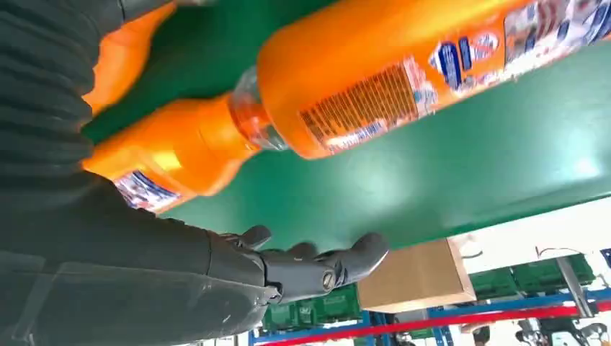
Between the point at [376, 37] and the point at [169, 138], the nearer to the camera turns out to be the point at [376, 37].
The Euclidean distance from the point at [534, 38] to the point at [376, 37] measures 8.0 cm.
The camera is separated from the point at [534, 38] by 15.7 cm.
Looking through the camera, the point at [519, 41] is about 15.7 cm away.
